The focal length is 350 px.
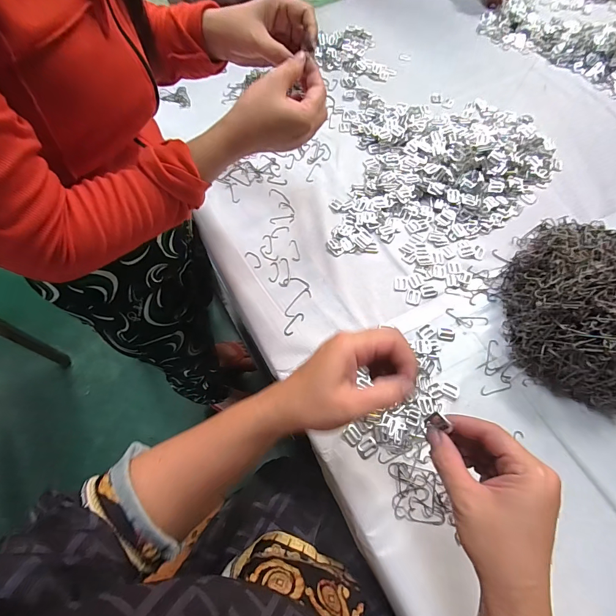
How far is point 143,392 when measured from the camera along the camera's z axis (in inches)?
51.66

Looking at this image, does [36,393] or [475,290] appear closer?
[475,290]

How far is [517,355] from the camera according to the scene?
463mm

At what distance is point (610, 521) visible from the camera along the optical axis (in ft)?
1.28

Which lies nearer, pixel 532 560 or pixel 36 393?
pixel 532 560

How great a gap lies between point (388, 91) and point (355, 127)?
12.2 centimetres

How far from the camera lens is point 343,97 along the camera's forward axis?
695mm

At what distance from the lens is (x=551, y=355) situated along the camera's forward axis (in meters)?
0.42

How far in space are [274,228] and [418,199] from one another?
234 millimetres

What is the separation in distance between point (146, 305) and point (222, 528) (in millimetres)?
311

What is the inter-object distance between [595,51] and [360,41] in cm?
45.4

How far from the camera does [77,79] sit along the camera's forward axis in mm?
303

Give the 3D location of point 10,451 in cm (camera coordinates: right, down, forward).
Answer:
(-101.0, 48.8, 113.4)

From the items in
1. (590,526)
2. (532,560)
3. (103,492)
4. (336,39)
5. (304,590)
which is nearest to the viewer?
(532,560)

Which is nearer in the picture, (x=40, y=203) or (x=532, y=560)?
(x=532, y=560)

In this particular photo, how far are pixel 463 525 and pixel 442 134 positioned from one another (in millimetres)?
601

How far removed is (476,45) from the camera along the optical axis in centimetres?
77.7

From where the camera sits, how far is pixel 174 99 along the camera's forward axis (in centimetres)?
68.3

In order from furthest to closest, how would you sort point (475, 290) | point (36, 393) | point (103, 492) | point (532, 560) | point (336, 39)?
point (36, 393) > point (336, 39) > point (475, 290) > point (103, 492) > point (532, 560)

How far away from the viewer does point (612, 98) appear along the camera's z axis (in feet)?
2.33

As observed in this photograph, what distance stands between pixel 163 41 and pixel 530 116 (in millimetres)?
628

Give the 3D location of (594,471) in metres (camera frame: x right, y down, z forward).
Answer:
(0.330, 0.190, 0.415)

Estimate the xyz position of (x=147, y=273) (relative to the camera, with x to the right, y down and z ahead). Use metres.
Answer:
(-0.221, -0.046, 0.479)
